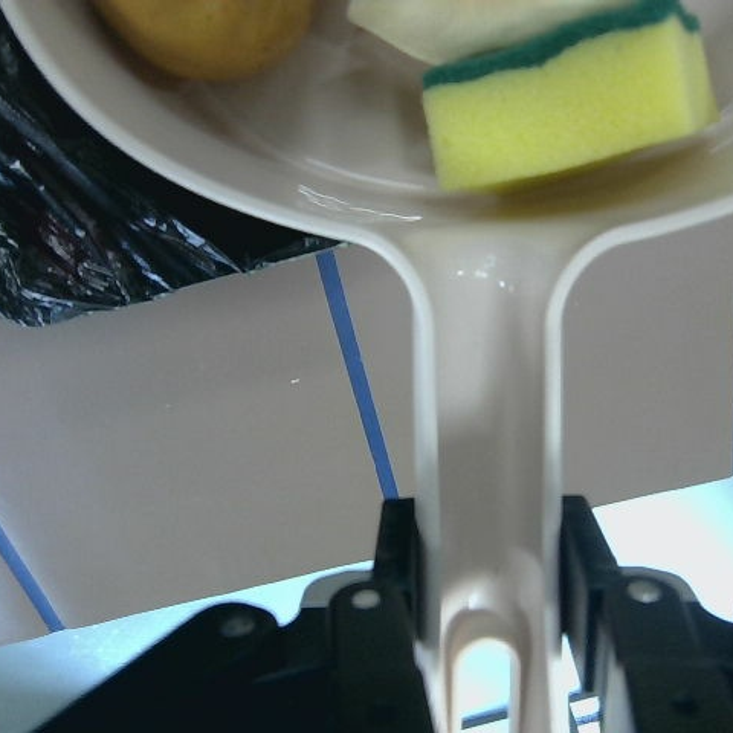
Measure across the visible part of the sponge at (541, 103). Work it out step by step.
Physical size ≈ 6.1 cm
Edges: (430, 137), (704, 55)
Apparent size = √((704 - 430)² + (137 - 55)²) = 286 px
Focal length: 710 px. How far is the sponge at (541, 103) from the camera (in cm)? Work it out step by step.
Distance from the camera = focal length · physical size / apparent size = 710 · 6.1 / 286 = 15.1 cm
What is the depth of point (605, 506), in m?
0.49
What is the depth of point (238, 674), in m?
0.10
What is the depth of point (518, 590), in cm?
13.7
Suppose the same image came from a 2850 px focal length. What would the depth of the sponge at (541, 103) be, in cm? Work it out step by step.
Distance from the camera = focal length · physical size / apparent size = 2850 · 6.1 / 286 = 60.8 cm
